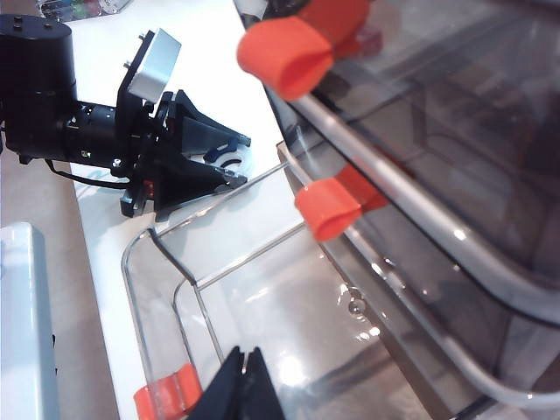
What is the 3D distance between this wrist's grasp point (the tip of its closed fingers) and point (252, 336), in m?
0.193

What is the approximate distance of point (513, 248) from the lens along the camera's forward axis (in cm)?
6.1

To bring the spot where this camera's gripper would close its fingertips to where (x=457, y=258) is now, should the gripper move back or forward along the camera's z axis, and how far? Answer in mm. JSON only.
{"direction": "back", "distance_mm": 27}

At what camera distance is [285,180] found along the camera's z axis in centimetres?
36.5

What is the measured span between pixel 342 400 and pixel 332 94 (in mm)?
207

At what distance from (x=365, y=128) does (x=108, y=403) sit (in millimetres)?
297

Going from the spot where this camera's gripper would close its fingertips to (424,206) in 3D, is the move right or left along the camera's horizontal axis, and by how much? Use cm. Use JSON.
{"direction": "right", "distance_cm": 3.4}

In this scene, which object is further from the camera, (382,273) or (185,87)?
(185,87)

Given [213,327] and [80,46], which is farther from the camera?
[80,46]

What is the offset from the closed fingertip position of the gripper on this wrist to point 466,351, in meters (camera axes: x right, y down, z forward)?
(0.055, -0.001, 0.005)

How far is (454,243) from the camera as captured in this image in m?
0.068

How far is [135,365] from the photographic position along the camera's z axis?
0.964ft

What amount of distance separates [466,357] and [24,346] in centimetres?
36.9

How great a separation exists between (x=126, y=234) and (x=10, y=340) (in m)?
0.131

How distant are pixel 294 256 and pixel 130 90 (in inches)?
6.82

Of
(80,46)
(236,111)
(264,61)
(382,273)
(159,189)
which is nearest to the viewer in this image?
(264,61)

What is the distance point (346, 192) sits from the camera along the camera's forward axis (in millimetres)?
112

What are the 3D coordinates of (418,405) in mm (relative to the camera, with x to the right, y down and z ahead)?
(76, 111, 226)

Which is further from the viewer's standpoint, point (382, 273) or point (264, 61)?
point (382, 273)

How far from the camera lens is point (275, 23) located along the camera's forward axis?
77 mm

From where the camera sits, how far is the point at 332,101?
0.091 m

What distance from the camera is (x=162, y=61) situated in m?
0.294

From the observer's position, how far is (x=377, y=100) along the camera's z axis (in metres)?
0.074

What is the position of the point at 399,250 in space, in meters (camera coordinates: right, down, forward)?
(0.031, 0.011, 0.109)

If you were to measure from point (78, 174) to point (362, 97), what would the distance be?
0.460 meters

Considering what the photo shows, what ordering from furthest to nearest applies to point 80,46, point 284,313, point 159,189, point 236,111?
point 80,46
point 236,111
point 159,189
point 284,313

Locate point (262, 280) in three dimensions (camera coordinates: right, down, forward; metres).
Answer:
(-0.018, 0.055, 0.307)
